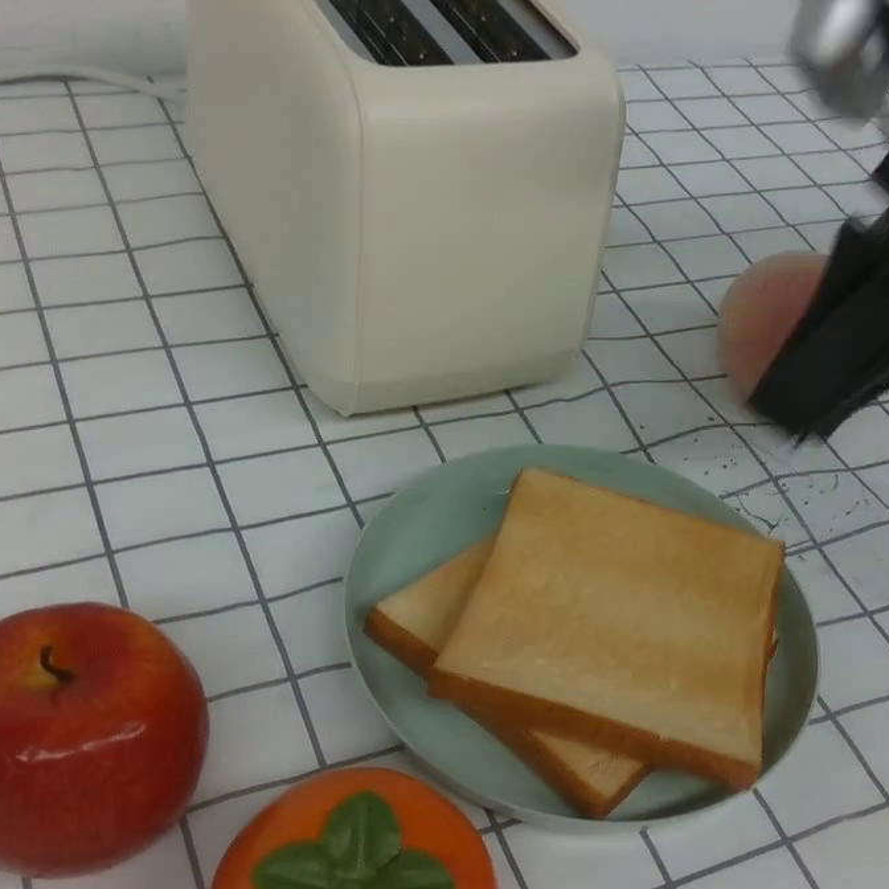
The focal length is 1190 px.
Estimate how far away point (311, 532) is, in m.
0.49
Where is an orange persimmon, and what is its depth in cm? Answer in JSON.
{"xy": [324, 818], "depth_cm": 33.9}
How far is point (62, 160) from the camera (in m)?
0.65
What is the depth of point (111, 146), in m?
0.67
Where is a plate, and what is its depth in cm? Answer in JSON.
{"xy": [442, 513], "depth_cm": 50.1}
